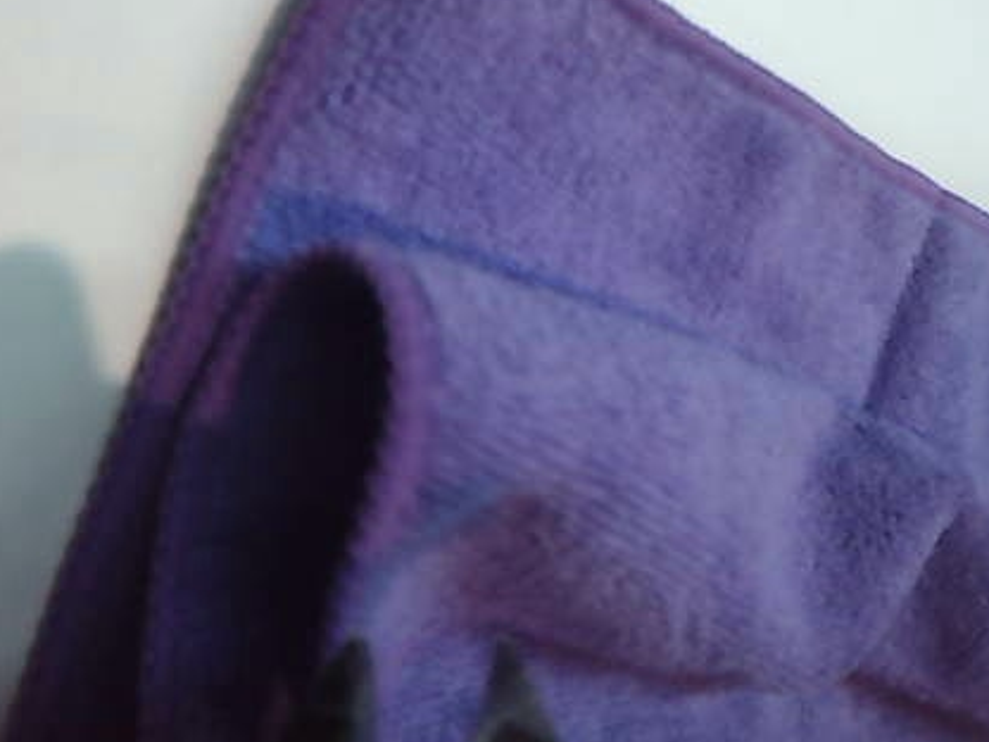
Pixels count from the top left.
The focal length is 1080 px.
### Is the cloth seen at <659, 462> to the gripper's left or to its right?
Right.

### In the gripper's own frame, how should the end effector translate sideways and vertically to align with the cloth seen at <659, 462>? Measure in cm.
2.7 cm to the right, 2.7 cm down.

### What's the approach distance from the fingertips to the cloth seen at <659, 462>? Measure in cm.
6.1 cm.

